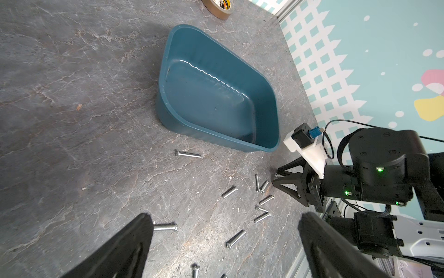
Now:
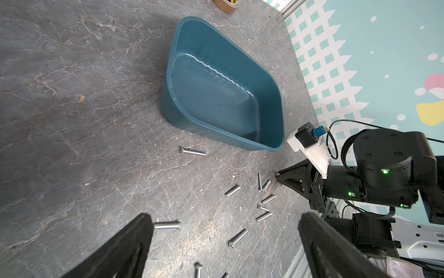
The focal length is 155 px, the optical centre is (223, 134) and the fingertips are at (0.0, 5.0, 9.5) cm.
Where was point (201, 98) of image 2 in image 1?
[197, 102]
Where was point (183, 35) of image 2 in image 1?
[175, 42]
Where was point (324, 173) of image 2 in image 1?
[321, 173]
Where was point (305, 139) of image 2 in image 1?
[301, 139]
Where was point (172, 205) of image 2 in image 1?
[168, 207]
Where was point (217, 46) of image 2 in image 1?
[209, 52]
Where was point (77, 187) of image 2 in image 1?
[75, 191]
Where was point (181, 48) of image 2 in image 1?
[174, 55]
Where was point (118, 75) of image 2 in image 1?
[113, 83]
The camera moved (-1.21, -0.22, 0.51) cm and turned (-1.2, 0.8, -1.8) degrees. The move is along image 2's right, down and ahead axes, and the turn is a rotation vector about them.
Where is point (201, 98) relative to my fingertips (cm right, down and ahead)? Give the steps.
In image 1: (197, 102)
Lens distortion: small
Without the rotation = (197, 102) rotated by (1.2, -0.8, 1.8) degrees = (196, 98)
Parallax in x = 196 − 201 = -5 px, too small to triangulate
Estimated depth ≈ 27.9 cm
Right of the camera ≈ -3.9 cm
Down from the camera ≈ -6.1 cm
From the fingertips = (right, down, depth) − fingertips = (-3.9, -6.1, 27.9) − (0.0, 5.0, 9.5) = (-3.9, -11.1, 18.4) cm
Between the fingers? no
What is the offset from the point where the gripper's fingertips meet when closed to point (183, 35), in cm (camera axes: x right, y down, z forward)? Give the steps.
In image 1: (175, 42)
Lens distortion: small
Without the rotation = (175, 42) rotated by (1.2, -0.8, 1.8) degrees = (175, 36)
Parallax in x = 175 − 183 = -8 px, too small to triangulate
Estimated depth ≈ 23.7 cm
Right of the camera ≈ -6.1 cm
Down from the camera ≈ -14.3 cm
From the fingertips = (right, down, depth) − fingertips = (-6.1, -14.3, 23.7) − (0.0, 5.0, 9.5) = (-6.1, -19.3, 14.2) cm
Between the fingers? no
